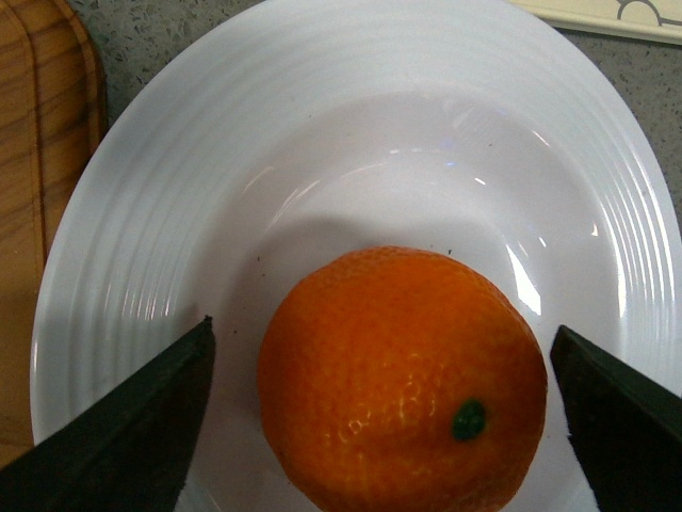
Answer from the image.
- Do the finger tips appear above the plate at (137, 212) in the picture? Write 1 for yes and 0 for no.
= 0
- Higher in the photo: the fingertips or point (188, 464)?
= the fingertips
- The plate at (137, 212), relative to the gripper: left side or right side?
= left
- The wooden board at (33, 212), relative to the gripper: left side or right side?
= left
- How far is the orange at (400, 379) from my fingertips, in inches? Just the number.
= 0.7
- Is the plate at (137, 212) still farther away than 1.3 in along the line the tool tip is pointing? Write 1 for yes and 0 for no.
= 0
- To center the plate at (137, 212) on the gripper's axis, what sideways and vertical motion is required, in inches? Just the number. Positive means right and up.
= [-2.3, 1.1]
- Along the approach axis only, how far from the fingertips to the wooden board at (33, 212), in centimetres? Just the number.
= 2.2
